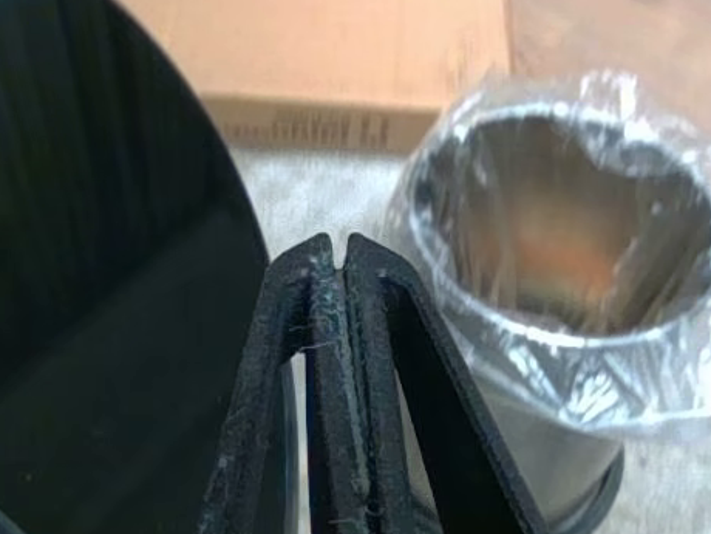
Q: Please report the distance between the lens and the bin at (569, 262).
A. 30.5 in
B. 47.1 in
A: A.
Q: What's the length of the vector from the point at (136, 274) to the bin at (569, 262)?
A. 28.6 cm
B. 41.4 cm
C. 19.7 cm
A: B.
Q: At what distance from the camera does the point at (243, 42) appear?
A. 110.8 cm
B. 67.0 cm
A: A.
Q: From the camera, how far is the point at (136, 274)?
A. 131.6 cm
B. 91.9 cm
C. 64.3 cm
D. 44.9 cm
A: D.
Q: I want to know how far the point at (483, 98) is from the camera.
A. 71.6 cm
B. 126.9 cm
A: A.
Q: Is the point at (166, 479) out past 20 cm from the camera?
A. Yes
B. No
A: A.
